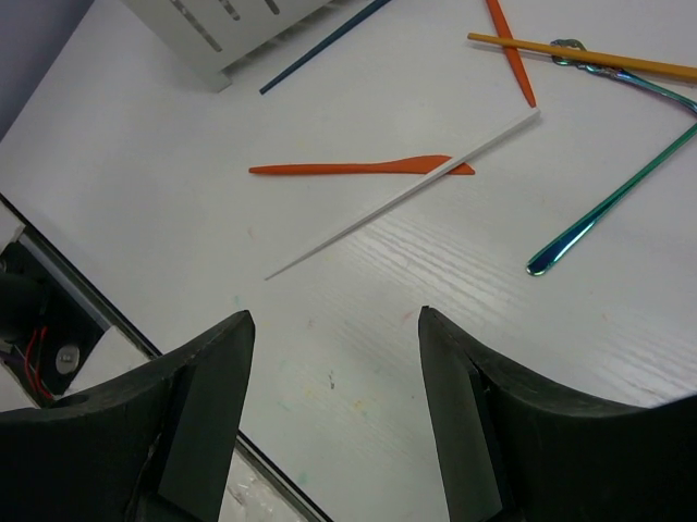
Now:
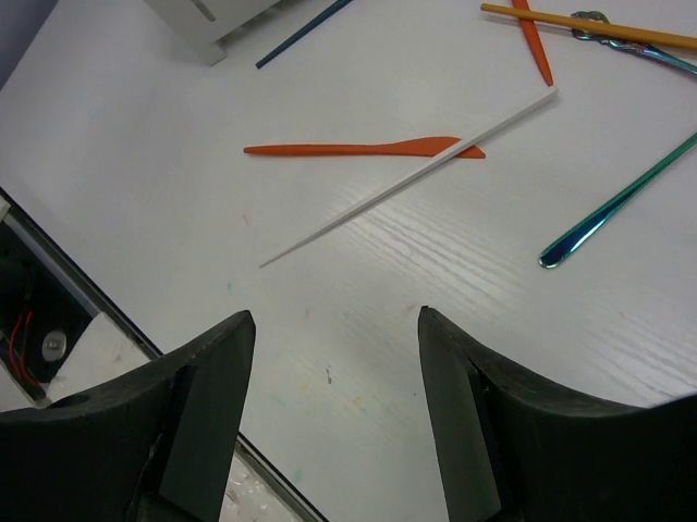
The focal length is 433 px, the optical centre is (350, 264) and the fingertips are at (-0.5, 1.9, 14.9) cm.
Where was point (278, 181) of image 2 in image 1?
[281, 198]
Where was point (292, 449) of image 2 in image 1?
[297, 453]
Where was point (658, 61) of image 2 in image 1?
[630, 84]
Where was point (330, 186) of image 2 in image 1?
[331, 202]
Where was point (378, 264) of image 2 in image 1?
[376, 275]
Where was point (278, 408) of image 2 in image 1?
[283, 413]
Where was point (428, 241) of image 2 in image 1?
[423, 253]
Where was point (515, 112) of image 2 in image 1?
[501, 132]
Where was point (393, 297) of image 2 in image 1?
[391, 305]
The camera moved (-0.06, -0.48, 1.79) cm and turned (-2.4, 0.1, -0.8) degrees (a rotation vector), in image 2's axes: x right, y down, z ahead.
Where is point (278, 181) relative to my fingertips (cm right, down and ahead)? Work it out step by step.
In image 1: (281, 198)
Lens distortion: small
With the camera's turn undone = (281, 198) rotated by (2.4, -0.1, 0.8) degrees = (281, 178)
Shift in x = 281 - 278 = 3 px, too small to triangulate
Estimated depth ~ 33.5 cm
Right of the camera = (x - centre x) * depth / focal length = (278 - 350) * 33.5 / 433 = -5.6 cm
Down from the camera = (y - centre y) * depth / focal length = (181 - 264) * 33.5 / 433 = -6.4 cm
Offset = (right, down, depth) - fingertips = (-5.6, -6.4, 33.5) - (-0.5, 1.9, 14.9) = (-5.1, -8.3, 18.6) cm
Is that point where the fingertips would close? no
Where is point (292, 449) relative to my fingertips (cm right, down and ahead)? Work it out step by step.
In image 1: (297, 453)
Lens distortion: small
With the camera's turn undone = (297, 453) rotated by (2.4, -0.1, 0.8) degrees = (295, 431)
Shift in y = 431 - 449 = -18 px
Pixels from centre = 431 - 264 = 167 px
Depth = (focal length * move down - pixels from centre * move ahead) / shift = (433 * (-0.48) - 167 * 1.79) / (-18) = (-207.84 - 298.93) / (-18) = -506.77 / (-18) = 28.2 cm
Right of the camera ~ -3.8 cm
Down from the camera ~ 12.2 cm
Offset = (right, down, depth) - fingertips = (-3.8, 12.2, 28.2) - (-0.5, 1.9, 14.9) = (-3.3, 10.3, 13.3) cm
Is that point where the fingertips would close? no
